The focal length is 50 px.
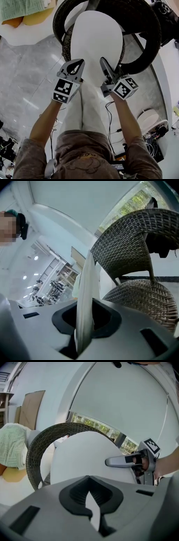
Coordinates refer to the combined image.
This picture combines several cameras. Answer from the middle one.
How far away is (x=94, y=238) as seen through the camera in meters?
0.718

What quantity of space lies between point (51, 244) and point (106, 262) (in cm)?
277.2

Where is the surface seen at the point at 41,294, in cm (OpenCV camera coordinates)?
(-644.2, 320.6, 517.4)

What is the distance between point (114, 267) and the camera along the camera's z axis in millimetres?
304

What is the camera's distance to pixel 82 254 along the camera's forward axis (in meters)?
0.958

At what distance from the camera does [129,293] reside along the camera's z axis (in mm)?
261

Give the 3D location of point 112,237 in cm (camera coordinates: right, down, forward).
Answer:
(11.7, -16.4, 22.6)

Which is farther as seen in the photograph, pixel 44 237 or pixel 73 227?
pixel 44 237

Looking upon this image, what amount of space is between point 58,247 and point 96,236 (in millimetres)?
1469

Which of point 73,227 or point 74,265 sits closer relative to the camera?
point 73,227

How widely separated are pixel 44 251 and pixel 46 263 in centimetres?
149.9

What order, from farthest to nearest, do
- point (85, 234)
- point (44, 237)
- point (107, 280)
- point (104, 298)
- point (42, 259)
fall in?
1. point (42, 259)
2. point (44, 237)
3. point (85, 234)
4. point (107, 280)
5. point (104, 298)

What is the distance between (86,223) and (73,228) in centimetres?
20.3

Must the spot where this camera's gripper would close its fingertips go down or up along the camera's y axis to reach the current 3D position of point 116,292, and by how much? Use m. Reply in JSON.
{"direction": "down", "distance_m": 0.101}

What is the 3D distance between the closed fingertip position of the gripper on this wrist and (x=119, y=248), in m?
0.260

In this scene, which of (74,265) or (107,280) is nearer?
(107,280)

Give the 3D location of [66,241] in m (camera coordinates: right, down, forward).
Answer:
(-0.447, -0.567, 0.895)

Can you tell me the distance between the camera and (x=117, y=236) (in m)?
0.206

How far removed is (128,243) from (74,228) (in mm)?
763

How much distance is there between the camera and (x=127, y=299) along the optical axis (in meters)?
0.245

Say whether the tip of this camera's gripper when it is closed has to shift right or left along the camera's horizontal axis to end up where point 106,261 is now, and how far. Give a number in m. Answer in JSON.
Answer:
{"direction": "right", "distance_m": 0.116}

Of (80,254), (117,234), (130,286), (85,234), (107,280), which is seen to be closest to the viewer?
(117,234)

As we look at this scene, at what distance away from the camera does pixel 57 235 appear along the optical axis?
852mm

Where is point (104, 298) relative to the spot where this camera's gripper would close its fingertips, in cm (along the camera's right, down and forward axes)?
(12.8, 16.5, 27.5)

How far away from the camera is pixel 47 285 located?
552.2 cm

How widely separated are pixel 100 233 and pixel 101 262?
0.677 m

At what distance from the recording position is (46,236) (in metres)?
1.384
